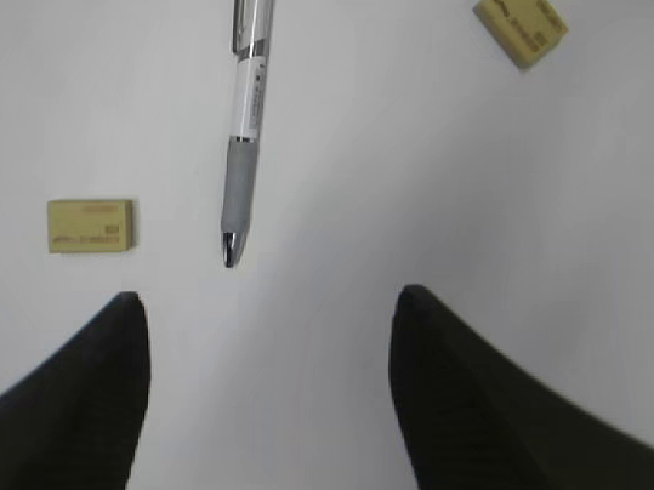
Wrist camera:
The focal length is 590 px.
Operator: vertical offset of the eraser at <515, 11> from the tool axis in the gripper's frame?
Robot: You'd move 1.8 inches up.
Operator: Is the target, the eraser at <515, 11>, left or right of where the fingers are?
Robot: right
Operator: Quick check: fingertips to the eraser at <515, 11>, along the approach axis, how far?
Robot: 6.0 inches along the approach axis.
